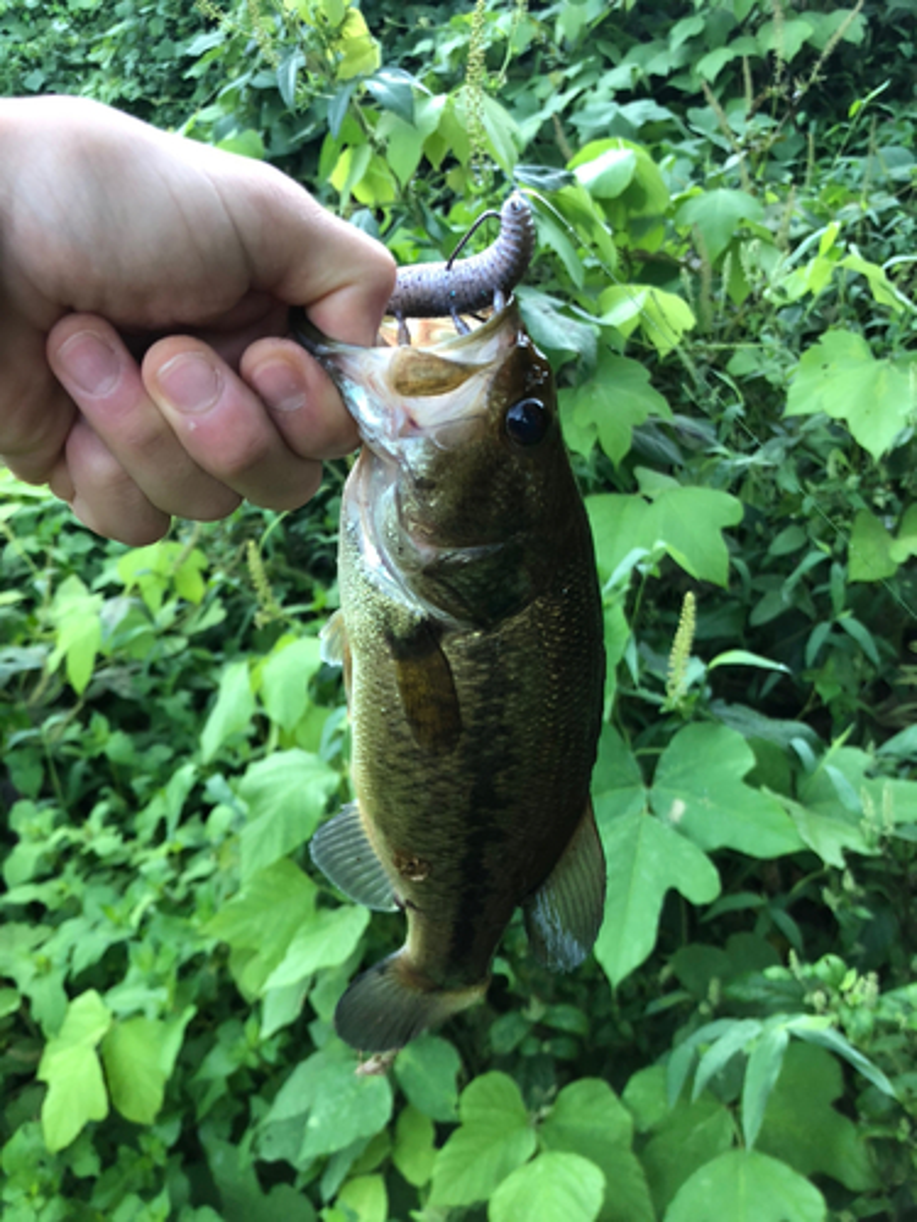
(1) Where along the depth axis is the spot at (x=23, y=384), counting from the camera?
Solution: Roughly 13.2 in
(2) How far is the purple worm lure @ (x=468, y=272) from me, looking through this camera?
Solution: Roughly 10.6 in
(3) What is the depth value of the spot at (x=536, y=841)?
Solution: Roughly 11.6 in
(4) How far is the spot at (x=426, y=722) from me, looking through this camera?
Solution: Roughly 11.2 in
